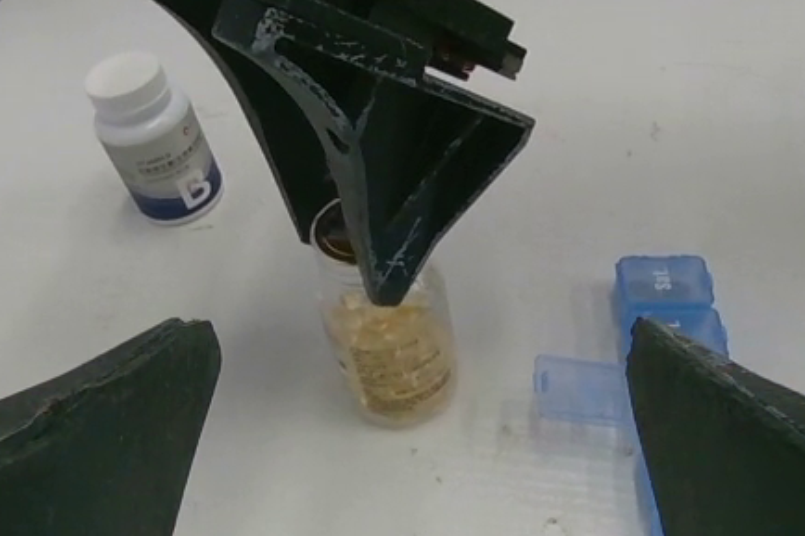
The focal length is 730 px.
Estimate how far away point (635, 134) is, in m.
0.416
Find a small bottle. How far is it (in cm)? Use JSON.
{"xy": [147, 127], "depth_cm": 36.4}
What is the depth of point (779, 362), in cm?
31.2
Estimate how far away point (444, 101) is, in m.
0.212
